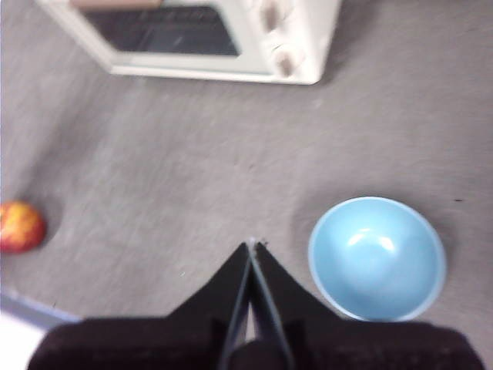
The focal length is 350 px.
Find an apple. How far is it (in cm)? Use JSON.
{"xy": [23, 223], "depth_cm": 49.1}
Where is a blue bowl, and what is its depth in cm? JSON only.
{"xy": [377, 256], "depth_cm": 37.1}
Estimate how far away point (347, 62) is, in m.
0.498
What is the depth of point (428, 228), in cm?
33.1
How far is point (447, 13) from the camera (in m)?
0.484
